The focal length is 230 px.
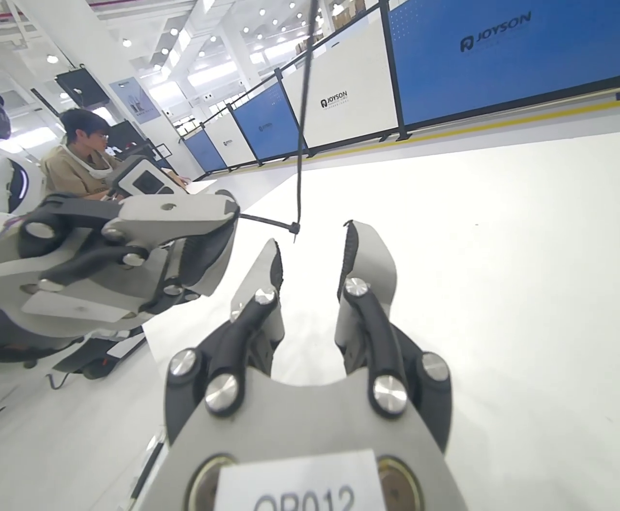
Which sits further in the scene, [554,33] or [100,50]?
[100,50]

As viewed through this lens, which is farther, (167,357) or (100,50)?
(100,50)

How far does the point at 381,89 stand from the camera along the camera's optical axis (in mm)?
2157

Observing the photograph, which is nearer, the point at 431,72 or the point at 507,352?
the point at 507,352

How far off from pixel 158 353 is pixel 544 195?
549 millimetres

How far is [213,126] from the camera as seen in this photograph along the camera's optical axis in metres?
3.784

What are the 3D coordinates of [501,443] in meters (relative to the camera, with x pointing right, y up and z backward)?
(0.115, -0.123, -0.133)

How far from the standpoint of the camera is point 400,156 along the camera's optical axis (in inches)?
80.19

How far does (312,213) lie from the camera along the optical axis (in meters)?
0.468

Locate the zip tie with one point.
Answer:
(300,168)

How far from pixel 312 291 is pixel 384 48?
2.516 meters

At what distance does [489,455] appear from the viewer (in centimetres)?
13.1

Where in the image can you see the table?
(484, 242)

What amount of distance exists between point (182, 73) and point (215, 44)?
103.8cm

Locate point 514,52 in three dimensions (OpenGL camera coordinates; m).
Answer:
(1.426, 1.359, -1.549)

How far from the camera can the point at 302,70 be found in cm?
243.6

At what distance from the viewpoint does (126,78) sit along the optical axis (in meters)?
3.739

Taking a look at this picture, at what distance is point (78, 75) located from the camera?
342.7 centimetres

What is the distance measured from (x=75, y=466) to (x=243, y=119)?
3.828 meters
